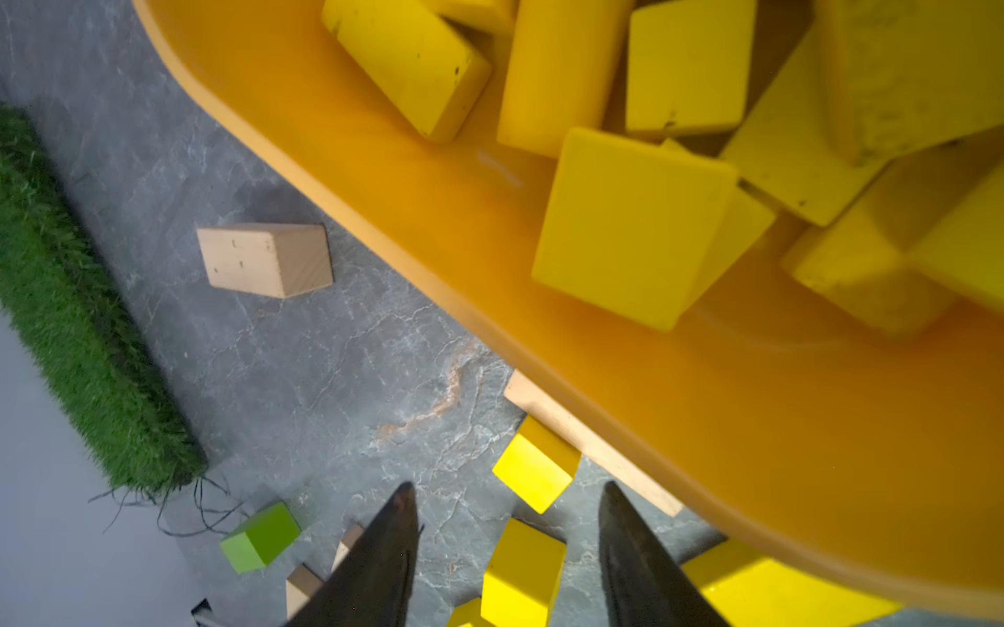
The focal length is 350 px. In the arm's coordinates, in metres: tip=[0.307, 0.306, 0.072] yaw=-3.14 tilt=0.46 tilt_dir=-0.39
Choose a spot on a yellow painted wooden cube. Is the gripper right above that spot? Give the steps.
Yellow painted wooden cube: pixel (522, 570)
Spot straight below the gripper: (557, 411)
Offset right in the picture ≈ -0.010 m
Offset up in the picture ≈ -0.075 m
Picture right, in the arm's axes = (cos(yaw), sin(yaw)) = (cos(-3.14), sin(-3.14)) = (-1.000, -0.002)
Picture up, in the arm's axes = (-sin(yaw), cos(yaw)) = (0.002, -1.000)
Move = offset right · picture right + offset up · picture up = -0.010 · (-1.000, -0.002) + (-0.075) · (0.002, -1.000) = (0.010, 0.075) m
New position = tip + move = (0.307, 0.306) + (0.010, 0.075) = (0.317, 0.381) m
Length of the move = √(0.010² + 0.075²) = 0.076 m
Lined up (within 0.02 m)? 0.076 ≥ 0.02, so no
